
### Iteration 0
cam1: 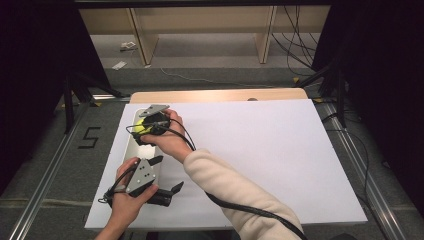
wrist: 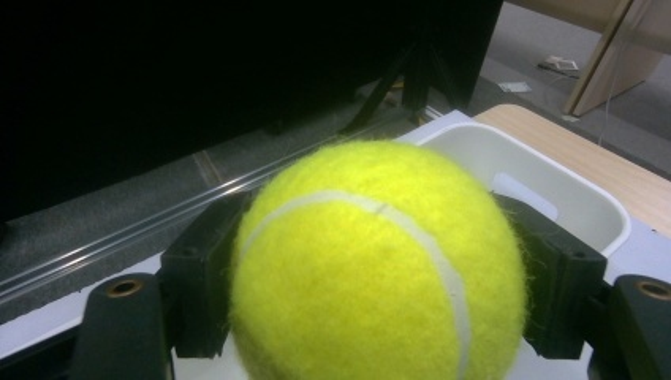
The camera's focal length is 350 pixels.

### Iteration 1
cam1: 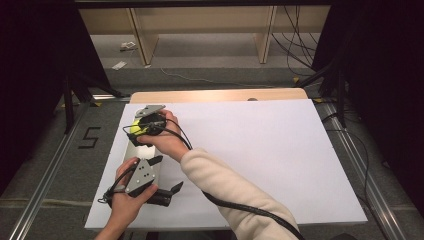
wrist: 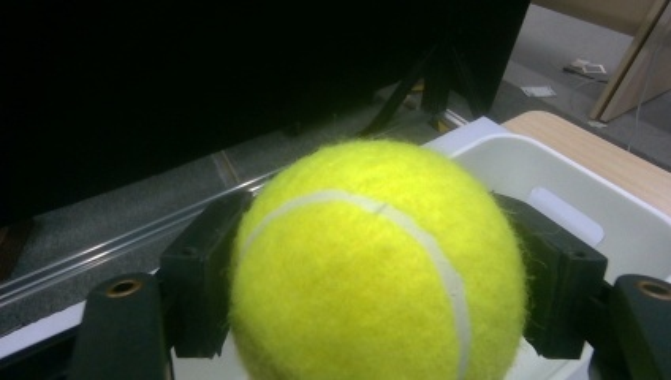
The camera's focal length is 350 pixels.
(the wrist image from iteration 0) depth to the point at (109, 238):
105.7 centimetres
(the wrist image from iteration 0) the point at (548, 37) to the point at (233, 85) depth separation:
106.9 centimetres
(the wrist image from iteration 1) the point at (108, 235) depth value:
109.1 centimetres
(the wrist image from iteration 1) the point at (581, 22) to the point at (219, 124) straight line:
233.4 centimetres
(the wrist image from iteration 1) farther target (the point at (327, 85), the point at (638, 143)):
the point at (638, 143)
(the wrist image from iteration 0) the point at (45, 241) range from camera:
106.0 centimetres
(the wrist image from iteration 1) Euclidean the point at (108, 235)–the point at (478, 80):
136.8 centimetres
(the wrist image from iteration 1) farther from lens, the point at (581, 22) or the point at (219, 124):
the point at (581, 22)
